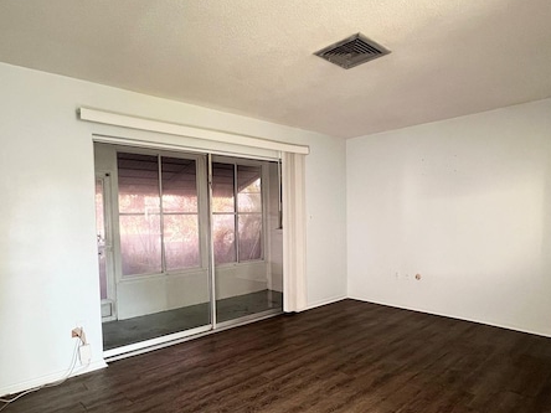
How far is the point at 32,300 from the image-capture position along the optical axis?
108 inches

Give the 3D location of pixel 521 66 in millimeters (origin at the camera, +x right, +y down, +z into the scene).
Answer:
(2011, -1129, 2760)

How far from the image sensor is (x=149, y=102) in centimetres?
349

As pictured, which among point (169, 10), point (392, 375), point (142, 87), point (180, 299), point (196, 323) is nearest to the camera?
point (169, 10)

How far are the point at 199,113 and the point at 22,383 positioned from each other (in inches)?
116

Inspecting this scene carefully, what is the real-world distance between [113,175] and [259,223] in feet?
7.44

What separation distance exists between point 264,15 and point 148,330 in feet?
12.1

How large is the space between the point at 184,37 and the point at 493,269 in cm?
404

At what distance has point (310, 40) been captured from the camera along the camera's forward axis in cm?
236

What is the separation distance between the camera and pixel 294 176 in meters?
4.83

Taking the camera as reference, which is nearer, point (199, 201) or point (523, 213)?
point (523, 213)

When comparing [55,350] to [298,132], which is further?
[298,132]

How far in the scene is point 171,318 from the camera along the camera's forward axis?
182 inches

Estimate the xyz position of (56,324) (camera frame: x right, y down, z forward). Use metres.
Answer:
(-1.86, 1.02, 2.85)

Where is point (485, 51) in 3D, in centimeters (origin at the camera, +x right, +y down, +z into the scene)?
(155, -112, 251)

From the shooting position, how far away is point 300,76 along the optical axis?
298 centimetres

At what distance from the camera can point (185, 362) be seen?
3.12 meters

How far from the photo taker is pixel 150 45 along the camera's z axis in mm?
2465

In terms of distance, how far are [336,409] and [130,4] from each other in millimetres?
2855

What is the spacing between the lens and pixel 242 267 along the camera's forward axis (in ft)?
18.2

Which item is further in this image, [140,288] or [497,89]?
[140,288]

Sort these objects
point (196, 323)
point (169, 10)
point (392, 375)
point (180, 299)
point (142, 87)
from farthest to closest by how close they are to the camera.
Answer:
point (180, 299) → point (196, 323) → point (142, 87) → point (392, 375) → point (169, 10)

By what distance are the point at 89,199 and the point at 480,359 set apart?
391cm
